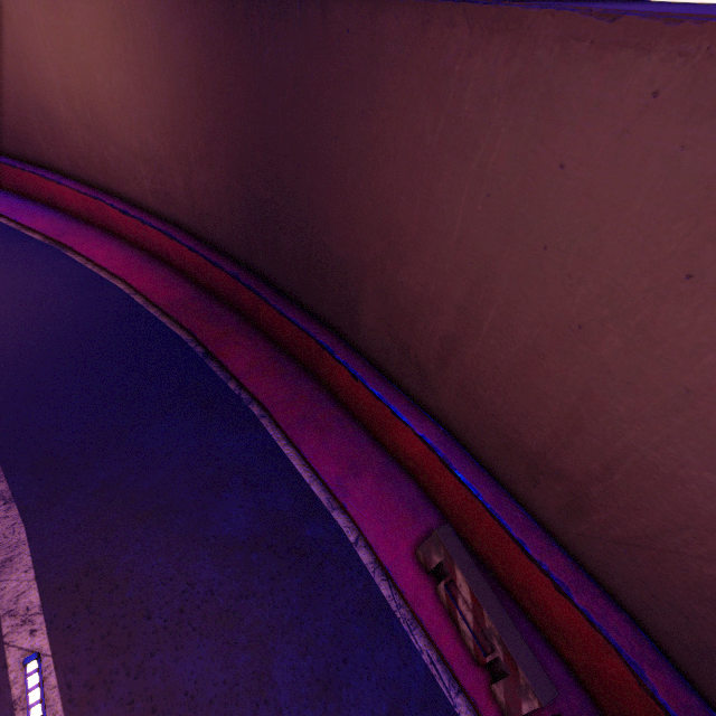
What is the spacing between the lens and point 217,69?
8.31m

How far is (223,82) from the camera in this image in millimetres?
8375

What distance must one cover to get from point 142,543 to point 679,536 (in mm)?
8065

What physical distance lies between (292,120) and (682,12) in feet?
20.7

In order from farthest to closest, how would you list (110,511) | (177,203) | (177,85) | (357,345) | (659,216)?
(177,203) → (177,85) → (357,345) → (110,511) → (659,216)

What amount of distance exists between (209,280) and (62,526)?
777 centimetres

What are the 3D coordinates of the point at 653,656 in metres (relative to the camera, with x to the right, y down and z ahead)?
(4.07, 4.11, 4.93)

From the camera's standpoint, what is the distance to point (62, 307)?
10688 mm

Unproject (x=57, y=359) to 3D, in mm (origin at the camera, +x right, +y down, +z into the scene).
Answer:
(-7676, 43, 9148)

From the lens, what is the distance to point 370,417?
8.38 m

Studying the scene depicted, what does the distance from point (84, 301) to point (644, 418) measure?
45.6 ft

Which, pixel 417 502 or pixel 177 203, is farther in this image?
pixel 177 203

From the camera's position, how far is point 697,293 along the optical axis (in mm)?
3645

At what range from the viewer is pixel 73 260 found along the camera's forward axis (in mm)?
12641

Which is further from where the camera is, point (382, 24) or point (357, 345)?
point (357, 345)

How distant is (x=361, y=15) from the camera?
5531 millimetres

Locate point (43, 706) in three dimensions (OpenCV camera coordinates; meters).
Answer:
(-4.13, 4.57, 4.70)

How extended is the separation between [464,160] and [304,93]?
3.88 m

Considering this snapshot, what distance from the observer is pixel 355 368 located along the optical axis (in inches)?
332

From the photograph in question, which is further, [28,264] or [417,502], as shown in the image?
[28,264]

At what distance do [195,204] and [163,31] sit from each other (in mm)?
4059

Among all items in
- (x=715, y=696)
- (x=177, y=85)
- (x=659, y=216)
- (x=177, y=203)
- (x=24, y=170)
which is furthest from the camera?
(x=24, y=170)

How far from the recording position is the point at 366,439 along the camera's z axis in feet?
28.0
